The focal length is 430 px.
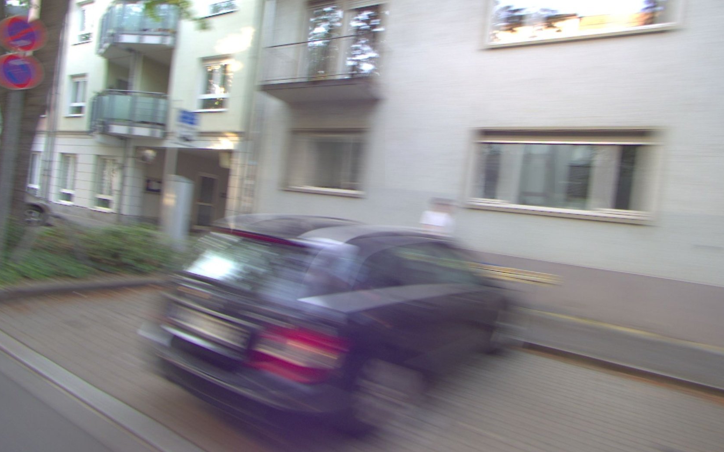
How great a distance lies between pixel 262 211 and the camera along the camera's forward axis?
1155cm

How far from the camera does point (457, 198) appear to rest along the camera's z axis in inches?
343

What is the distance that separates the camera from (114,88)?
16.5 meters

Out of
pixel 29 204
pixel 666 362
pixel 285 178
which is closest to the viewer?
pixel 666 362

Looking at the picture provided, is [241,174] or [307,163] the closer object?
[241,174]

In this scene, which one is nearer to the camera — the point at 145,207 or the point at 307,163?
the point at 307,163

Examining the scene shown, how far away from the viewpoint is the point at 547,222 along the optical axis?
778 cm

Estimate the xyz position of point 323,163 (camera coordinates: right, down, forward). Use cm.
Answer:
(-122, -193, 1384)

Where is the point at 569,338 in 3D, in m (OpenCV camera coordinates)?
(2.95, 1.53, 6.05)

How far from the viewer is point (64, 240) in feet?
23.0

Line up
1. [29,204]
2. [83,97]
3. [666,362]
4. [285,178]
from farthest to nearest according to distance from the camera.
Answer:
[83,97], [285,178], [29,204], [666,362]

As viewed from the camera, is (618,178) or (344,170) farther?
(344,170)

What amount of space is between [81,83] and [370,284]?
19.2m

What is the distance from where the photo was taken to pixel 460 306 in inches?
146

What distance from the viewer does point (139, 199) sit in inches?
598

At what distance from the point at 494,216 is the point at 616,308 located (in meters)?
2.55

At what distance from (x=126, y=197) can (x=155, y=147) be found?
84.6 inches

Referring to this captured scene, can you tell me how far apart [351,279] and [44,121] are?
5.60m

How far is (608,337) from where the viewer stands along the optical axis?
21.0 ft

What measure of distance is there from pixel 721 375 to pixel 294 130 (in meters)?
9.46

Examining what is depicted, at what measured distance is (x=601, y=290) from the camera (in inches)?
284

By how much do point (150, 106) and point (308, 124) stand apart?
6.32m

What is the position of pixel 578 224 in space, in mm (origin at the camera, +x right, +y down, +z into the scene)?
(3822, -28, 7516)
